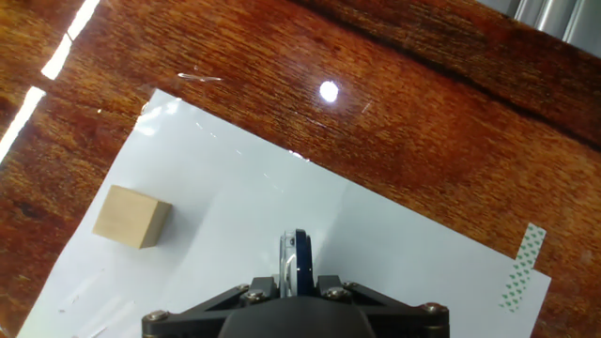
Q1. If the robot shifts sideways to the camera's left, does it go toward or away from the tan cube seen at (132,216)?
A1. toward

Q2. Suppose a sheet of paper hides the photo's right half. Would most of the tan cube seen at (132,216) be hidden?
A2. no

